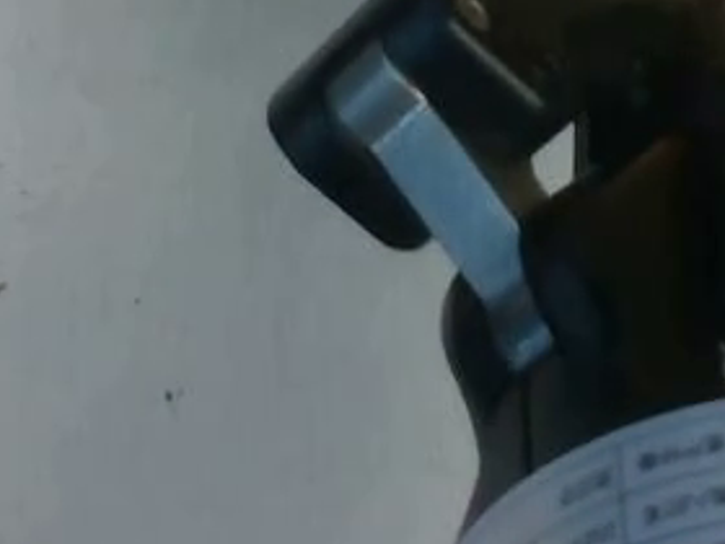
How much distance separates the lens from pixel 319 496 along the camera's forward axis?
1.556ft

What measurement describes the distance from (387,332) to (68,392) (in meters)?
0.091

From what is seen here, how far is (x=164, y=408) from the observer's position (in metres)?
0.458

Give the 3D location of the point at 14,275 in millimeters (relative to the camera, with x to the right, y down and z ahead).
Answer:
(-94, 1, 439)

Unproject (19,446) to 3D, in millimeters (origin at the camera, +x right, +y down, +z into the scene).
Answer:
(-97, 49, 459)

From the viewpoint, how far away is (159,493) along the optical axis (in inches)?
18.45

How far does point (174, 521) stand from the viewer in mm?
473

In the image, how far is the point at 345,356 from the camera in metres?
0.457

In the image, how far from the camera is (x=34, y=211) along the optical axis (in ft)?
1.417

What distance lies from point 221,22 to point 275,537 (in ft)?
0.519

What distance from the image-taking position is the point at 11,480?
0.462m

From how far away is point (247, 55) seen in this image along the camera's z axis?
42.0 centimetres

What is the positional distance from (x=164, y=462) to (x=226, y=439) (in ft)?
0.062

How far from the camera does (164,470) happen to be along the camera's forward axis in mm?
466

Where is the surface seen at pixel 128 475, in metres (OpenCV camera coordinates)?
(-0.067, 0.058, 0.465)
